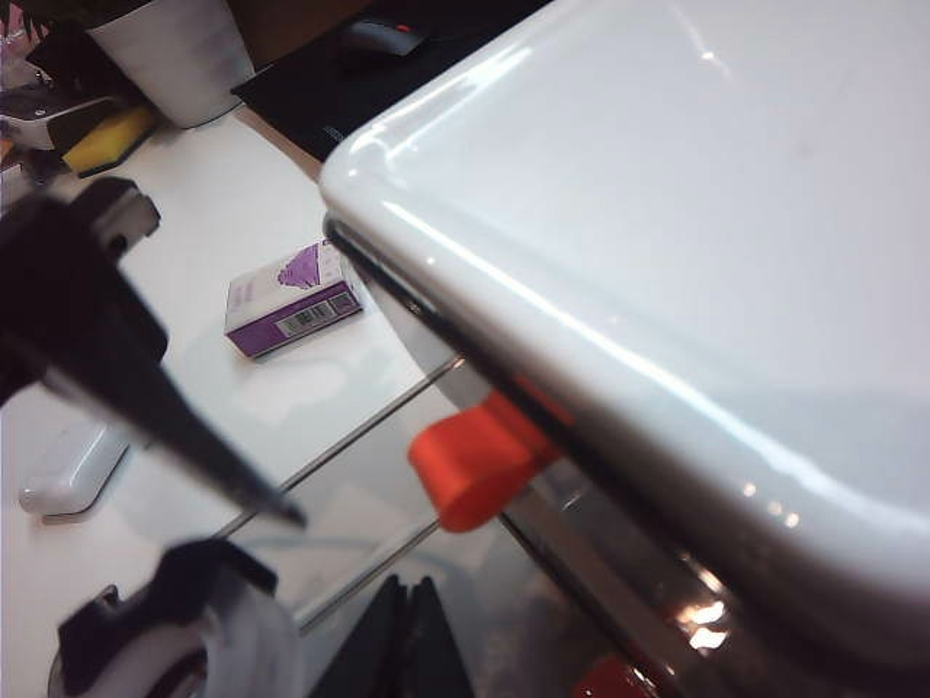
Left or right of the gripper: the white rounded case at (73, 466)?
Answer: The white rounded case at (73, 466)? left.
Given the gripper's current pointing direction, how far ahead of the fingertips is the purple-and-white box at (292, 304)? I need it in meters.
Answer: Roughly 0.261 m.
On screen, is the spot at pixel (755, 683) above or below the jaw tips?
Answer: The spot at pixel (755, 683) appears below the jaw tips in the picture.
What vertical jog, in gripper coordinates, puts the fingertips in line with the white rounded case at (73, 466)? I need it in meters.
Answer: The up/down offset of the white rounded case at (73, 466) from the tool axis, in the tool frame, is 0.153 m down.
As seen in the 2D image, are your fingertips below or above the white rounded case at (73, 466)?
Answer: The fingertips appear below the white rounded case at (73, 466) in the 2D image.
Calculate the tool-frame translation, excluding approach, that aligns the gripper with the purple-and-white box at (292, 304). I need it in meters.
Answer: The gripper should go 0.097 m to the left and 0.090 m down.
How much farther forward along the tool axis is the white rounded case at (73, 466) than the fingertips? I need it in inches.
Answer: Looks like 7.8 in.
